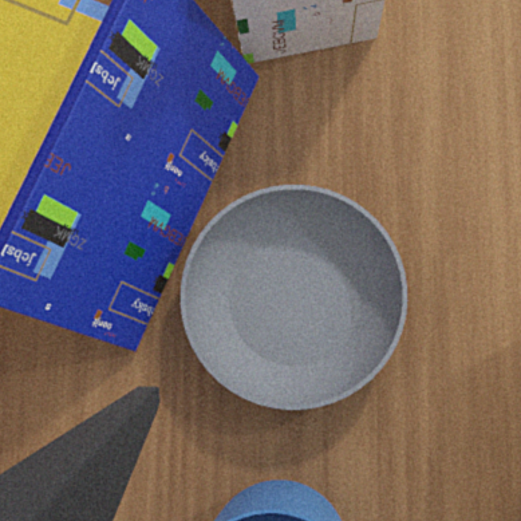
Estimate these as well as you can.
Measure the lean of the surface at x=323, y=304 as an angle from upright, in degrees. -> 90
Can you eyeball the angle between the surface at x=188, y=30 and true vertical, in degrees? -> 28
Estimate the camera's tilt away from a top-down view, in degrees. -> 11
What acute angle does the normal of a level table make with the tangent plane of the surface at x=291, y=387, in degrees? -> 48
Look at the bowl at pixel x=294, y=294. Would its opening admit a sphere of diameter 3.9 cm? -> yes
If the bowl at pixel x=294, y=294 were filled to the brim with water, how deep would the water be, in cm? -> 1.9
